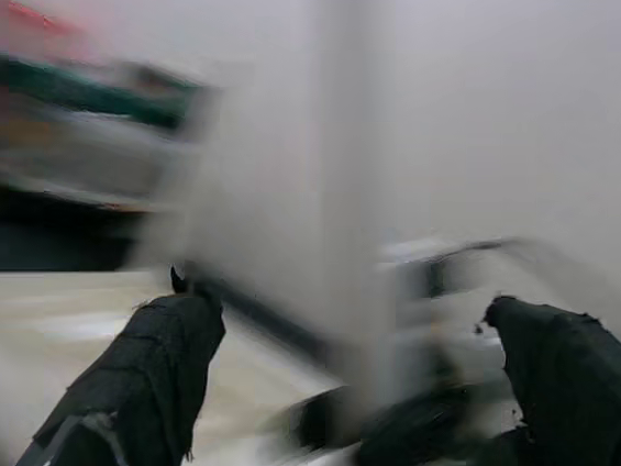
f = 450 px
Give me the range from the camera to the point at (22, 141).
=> ~88.0 cm
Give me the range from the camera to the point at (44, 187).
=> ~81.6 cm
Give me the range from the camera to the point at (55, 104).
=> ~84.4 cm
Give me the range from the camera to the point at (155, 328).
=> ~7.8 cm
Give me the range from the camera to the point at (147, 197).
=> ~93.4 cm
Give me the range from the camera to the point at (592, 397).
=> ~6.9 cm
